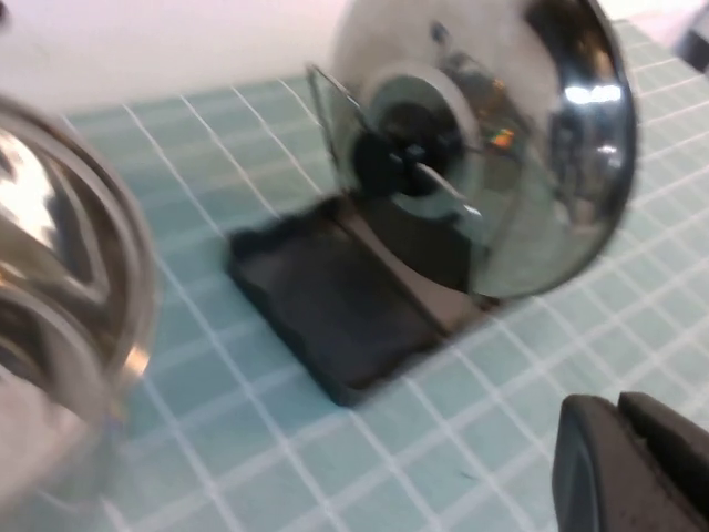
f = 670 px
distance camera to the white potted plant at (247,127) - Not visible
dark tray position in the image - (334,305)
